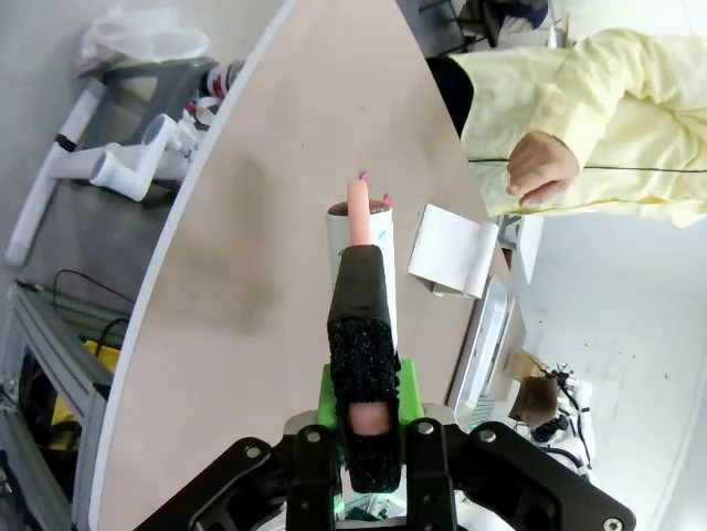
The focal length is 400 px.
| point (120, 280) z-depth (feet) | 3.2 |
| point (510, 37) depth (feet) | 7.9 |
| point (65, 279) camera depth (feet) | 2.8 |
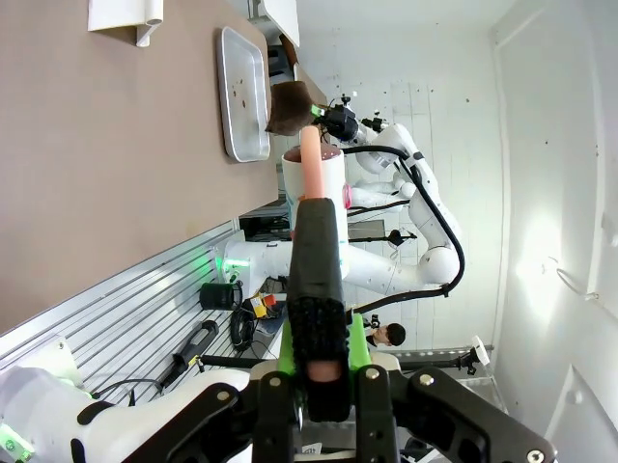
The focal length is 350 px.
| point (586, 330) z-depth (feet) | 6.4 |
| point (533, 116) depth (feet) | 8.4 |
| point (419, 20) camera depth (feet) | 10.1 |
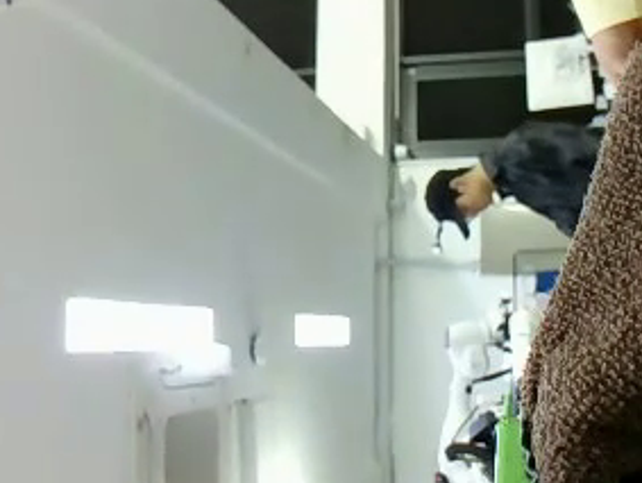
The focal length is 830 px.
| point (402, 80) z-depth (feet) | 21.0 |
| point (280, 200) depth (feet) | 14.4 |
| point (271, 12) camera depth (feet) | 19.9 |
